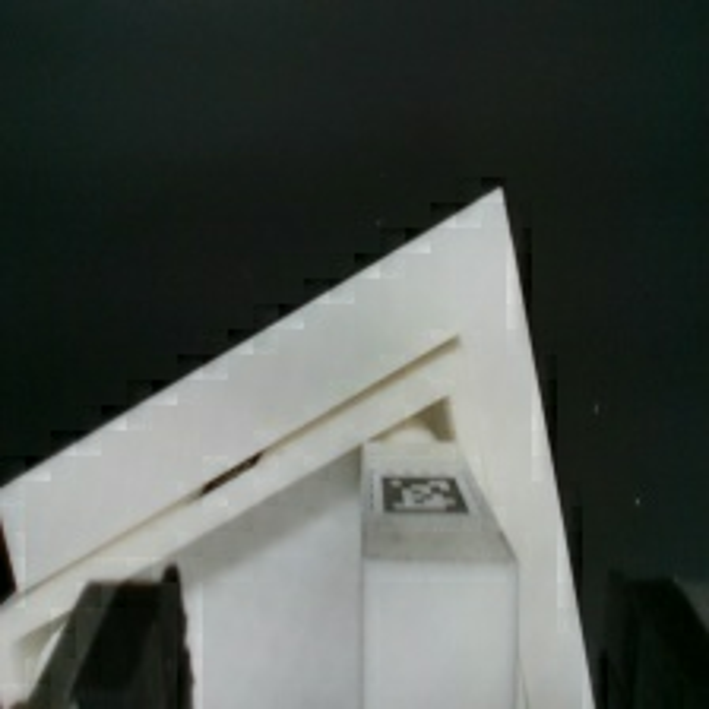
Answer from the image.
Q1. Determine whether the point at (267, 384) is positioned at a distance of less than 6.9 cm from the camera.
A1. No.

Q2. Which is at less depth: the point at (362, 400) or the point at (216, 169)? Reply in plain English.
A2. Comparing the point at (362, 400) and the point at (216, 169), the smaller distance from the camera belongs to the point at (362, 400).

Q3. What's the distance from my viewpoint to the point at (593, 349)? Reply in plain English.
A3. From the viewpoint of this photo, the point at (593, 349) is 18.5 cm away.

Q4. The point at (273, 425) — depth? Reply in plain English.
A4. In camera coordinates, the point at (273, 425) has a depth of 15.9 cm.

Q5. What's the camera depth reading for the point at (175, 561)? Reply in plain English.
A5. The image puts the point at (175, 561) at a depth of 18.8 cm.

